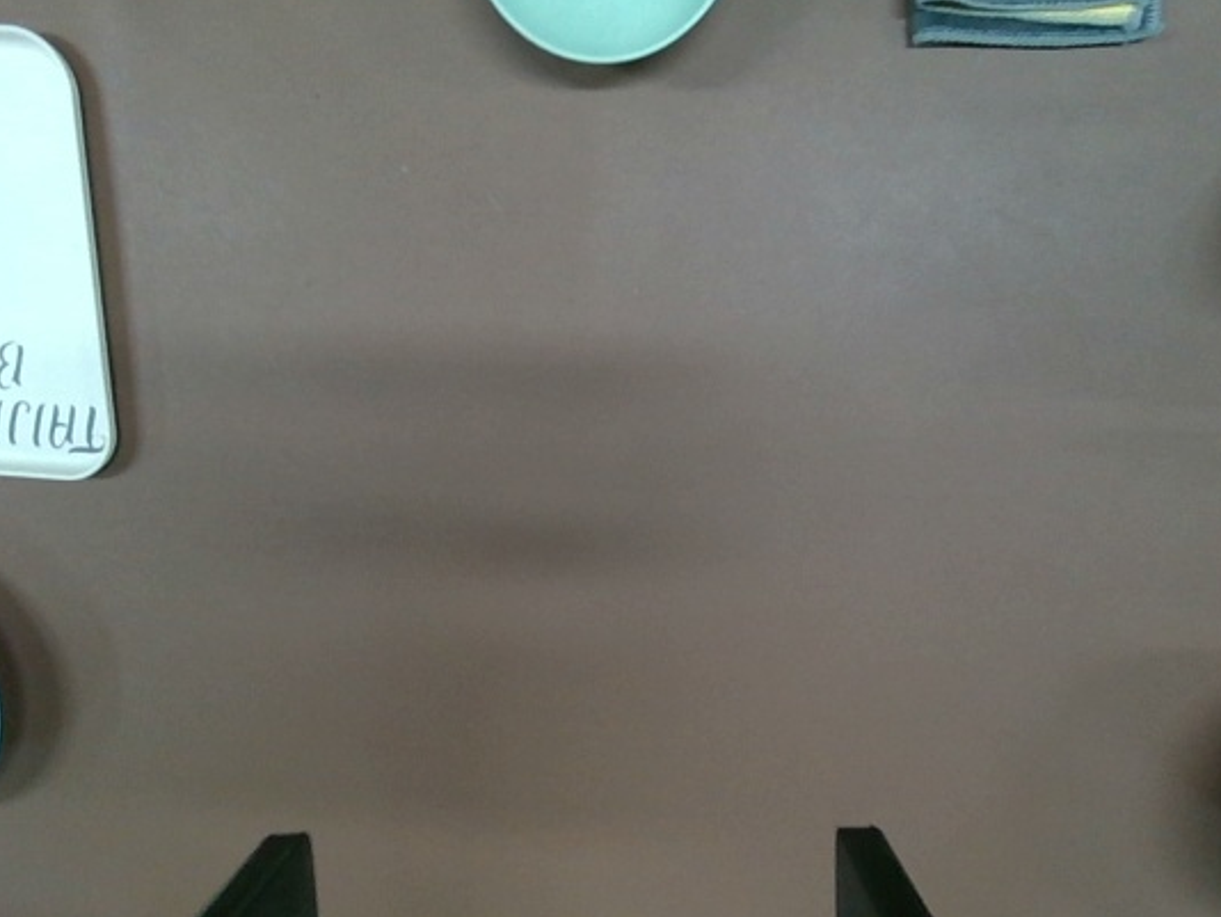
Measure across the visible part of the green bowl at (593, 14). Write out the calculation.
Real span ≈ 10.1 cm
Edges: (501, 16), (703, 16)
Span in the image = 703 − 501 = 202 px
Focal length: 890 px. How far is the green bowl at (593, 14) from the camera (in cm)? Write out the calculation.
Depth = focal length × real span ÷ span in the image = 890 × 10.1 ÷ 202 = 44.5 cm
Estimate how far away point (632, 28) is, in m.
0.463
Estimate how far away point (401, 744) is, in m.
0.609
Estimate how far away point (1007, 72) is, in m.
0.466
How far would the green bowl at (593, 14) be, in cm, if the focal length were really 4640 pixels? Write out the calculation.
Depth = focal length × real span ÷ span in the image = 4640 × 10.1 ÷ 202 = 232.0 cm
